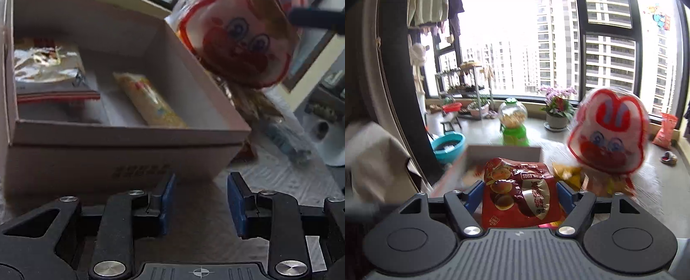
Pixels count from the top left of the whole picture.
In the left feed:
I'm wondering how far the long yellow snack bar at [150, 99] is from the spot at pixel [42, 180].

15.4 cm.

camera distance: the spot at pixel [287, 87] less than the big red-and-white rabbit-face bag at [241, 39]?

Nope.

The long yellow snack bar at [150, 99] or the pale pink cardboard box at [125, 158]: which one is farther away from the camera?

The long yellow snack bar.

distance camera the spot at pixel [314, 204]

36.4 cm.

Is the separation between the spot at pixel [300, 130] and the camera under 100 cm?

Yep.

